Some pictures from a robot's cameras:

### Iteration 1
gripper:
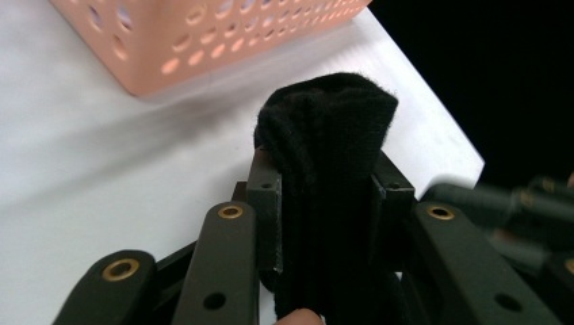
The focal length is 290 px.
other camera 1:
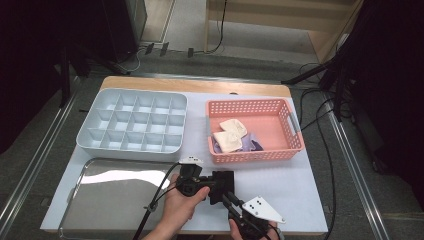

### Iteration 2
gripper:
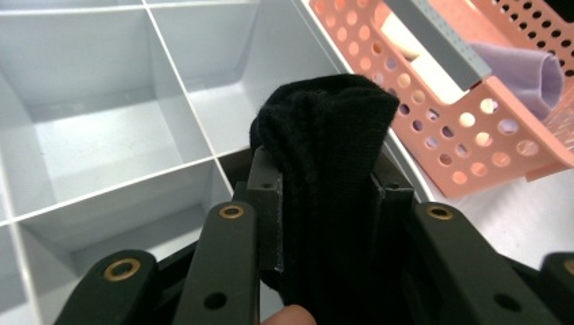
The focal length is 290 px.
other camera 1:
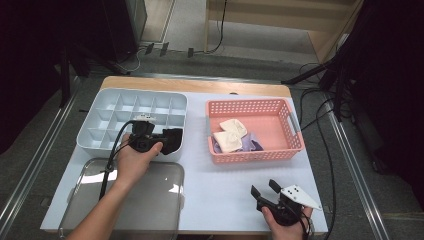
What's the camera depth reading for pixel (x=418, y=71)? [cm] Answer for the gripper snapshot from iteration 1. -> 39.3
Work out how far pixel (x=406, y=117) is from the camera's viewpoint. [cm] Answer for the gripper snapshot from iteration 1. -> 28.9
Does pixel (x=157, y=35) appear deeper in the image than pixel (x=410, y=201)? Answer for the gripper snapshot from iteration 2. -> Yep
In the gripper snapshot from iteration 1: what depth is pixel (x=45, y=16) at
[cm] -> 13.0
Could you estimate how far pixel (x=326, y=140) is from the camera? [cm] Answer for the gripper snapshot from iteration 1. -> 8.4
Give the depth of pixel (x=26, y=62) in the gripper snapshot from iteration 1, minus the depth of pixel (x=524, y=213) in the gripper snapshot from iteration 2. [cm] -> -12.4
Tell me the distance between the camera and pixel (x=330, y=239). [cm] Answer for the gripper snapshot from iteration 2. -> 8.9
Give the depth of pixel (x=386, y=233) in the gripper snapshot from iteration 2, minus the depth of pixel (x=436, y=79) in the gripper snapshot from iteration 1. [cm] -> -32.9
